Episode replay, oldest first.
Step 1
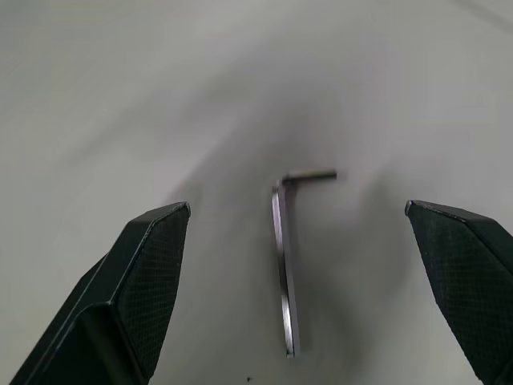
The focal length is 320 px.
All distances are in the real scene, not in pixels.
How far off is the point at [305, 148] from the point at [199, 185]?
I get 2 in.
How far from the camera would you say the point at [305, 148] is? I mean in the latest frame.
5 in from the camera.
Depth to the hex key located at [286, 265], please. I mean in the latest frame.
That's 5 in.
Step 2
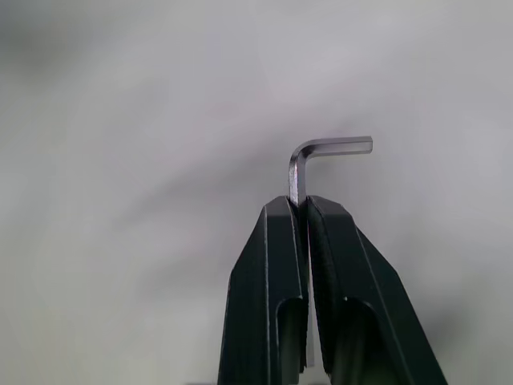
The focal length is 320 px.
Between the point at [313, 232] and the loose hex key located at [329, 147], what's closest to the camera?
The point at [313, 232] is closest.
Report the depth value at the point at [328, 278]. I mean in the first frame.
Roughly 4 in.
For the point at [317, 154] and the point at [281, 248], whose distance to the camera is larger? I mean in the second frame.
The point at [317, 154].
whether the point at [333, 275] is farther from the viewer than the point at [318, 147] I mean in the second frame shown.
nope
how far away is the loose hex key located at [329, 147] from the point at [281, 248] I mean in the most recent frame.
roughly 2 in
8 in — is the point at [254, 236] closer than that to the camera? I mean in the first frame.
yep
